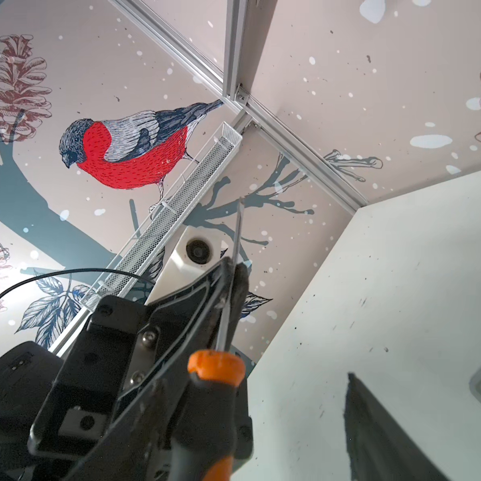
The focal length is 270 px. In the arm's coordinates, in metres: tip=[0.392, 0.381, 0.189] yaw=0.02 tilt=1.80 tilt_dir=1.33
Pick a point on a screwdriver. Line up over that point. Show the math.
Screwdriver: pixel (203, 441)
Spot straight below the gripper: (253, 390)
Error right in the image ≈ -0.012 m
Error up in the image ≈ -0.017 m
Image right, in the arm's axes = (cos(yaw), sin(yaw)) = (cos(0.02), sin(0.02)) = (1.000, 0.020)
Image up, in the arm's axes = (-sin(yaw), cos(yaw)) = (-0.020, 1.000)
Move = error right × image right + error up × image up = -0.012 × (1.000, 0.020) + (-0.017) × (-0.020, 1.000) = (-0.012, -0.017) m
Goal = tip + move = (0.392, 0.381) + (-0.012, -0.017) = (0.380, 0.364) m
Length of the move = √((-0.012)² + (-0.017)²) = 0.021 m
Lined up already (within 0.02 m)? 0.021 ≥ 0.02, so no
